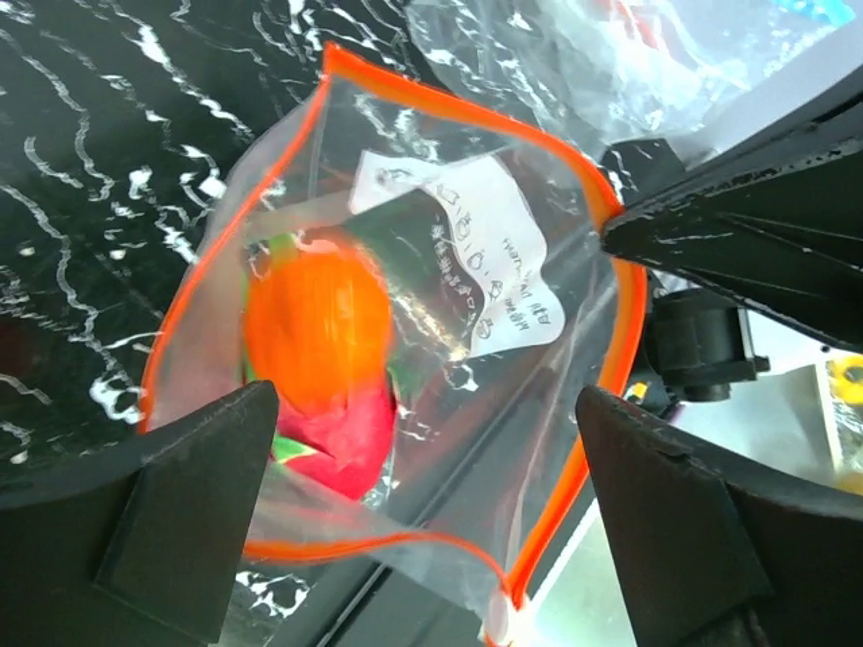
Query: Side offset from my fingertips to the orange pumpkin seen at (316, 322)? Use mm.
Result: 64 millimetres left, more or less.
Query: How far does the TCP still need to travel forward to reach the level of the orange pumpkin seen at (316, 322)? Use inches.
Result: 4 inches or so.
